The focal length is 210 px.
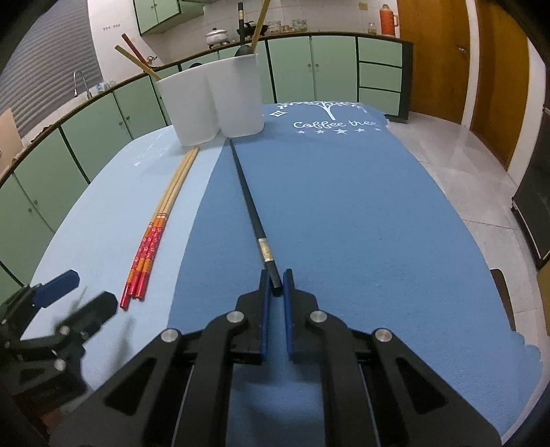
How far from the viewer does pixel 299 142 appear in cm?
25.5

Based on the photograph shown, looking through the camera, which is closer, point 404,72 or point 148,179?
point 148,179

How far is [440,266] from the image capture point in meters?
0.12

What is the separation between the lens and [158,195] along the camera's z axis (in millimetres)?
221

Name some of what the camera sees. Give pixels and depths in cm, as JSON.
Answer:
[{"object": "dark blue mat", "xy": [343, 213], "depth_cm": 16.4}, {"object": "black chopstick", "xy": [248, 203], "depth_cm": 18.2}]

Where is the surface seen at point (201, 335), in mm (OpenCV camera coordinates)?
(-27, 40, 65)

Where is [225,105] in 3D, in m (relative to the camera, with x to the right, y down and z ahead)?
(-0.071, -0.169, 0.258)

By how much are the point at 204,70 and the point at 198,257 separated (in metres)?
0.24

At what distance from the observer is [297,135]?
269 mm

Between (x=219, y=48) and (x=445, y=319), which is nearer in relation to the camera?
(x=445, y=319)

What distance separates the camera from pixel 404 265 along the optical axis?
0.12m

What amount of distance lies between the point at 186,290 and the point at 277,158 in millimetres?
171

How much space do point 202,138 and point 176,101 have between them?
76 millimetres

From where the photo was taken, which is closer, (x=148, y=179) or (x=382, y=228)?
(x=382, y=228)

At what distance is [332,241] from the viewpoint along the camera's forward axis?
5.80 inches

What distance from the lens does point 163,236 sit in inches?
6.81

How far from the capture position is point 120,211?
0.21 m

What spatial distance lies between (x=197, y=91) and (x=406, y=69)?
178.4cm
